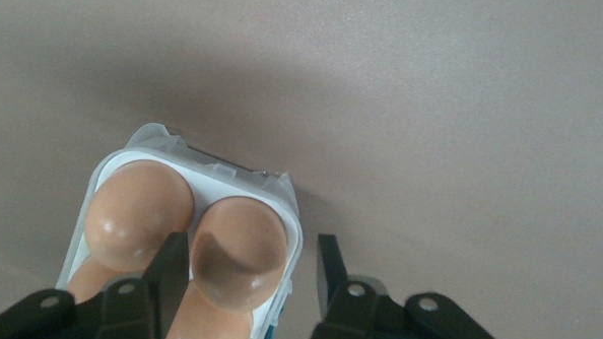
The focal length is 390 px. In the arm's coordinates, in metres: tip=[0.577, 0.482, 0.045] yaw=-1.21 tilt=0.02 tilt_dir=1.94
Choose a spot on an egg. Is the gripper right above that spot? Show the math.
Egg: pixel (239, 244)
Going straight down, the gripper lands at: (254, 255)
Offset right in the image ≈ -0.006 m
Offset up in the image ≈ 0.008 m
Image right, in the arm's axes = (cos(yaw), sin(yaw)) = (cos(-1.21), sin(-1.21)) = (0.353, -0.936)
Image up, in the arm's axes = (-sin(yaw), cos(yaw)) = (0.936, 0.353)
Move = offset right * image right + offset up * image up = -0.006 * (0.353, -0.936) + 0.008 * (0.936, 0.353) = (0.005, 0.008) m
Goal = tip + move = (0.577, 0.482) + (0.005, 0.008) = (0.582, 0.490) m
Distance to move = sqrt(0.005^2 + 0.008^2) = 0.009 m
Lined up (within 0.02 m)? 0.009 < 0.02, so yes
